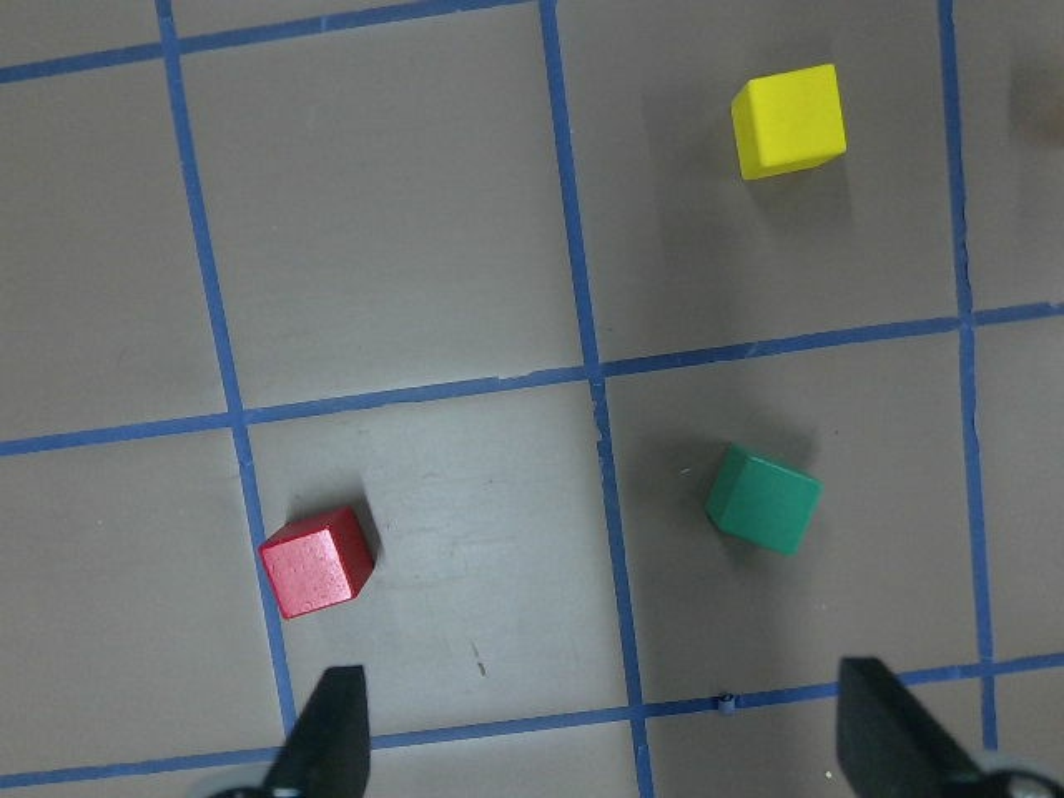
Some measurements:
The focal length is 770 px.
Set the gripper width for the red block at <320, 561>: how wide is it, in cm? 6.2 cm.
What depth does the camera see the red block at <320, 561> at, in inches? 18.8 in.
